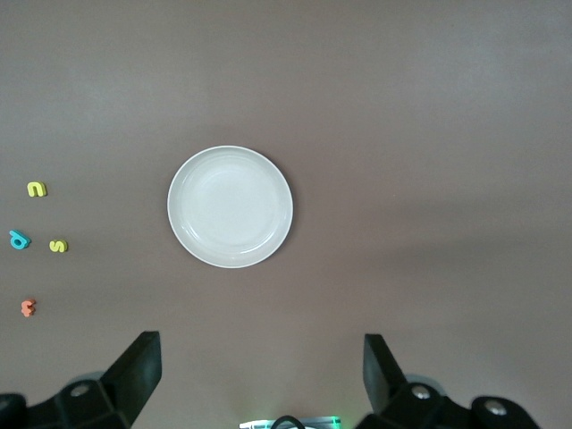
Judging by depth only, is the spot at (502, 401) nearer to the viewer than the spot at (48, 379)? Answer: yes
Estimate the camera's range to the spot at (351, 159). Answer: The depth is 553 mm.
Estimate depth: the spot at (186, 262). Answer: Roughly 594 mm.
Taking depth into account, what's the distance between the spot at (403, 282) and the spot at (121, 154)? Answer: Best guess: 517 mm.
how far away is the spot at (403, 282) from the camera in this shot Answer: Close to 599 mm.
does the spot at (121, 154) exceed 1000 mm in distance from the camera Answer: no
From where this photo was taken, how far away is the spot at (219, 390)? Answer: It's roughly 650 mm from the lens.
